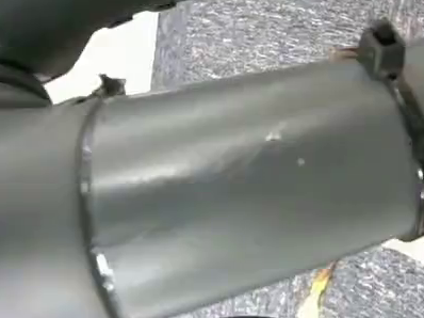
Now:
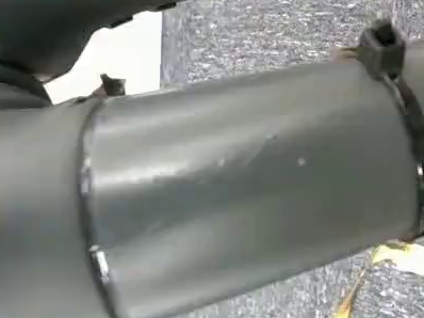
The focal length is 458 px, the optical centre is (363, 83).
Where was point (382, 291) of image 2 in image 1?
[363, 264]
